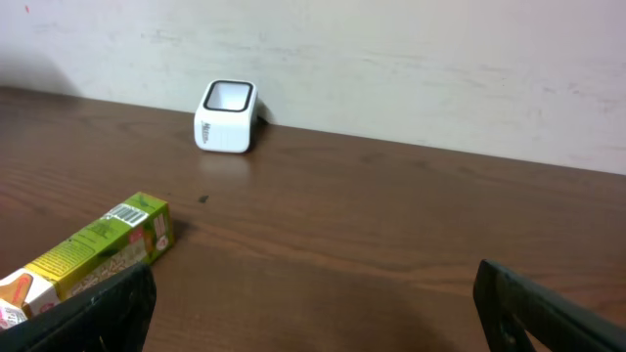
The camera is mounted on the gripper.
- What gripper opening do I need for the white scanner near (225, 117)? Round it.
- approximately 0.09 meters
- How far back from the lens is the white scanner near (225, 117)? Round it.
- approximately 0.48 meters
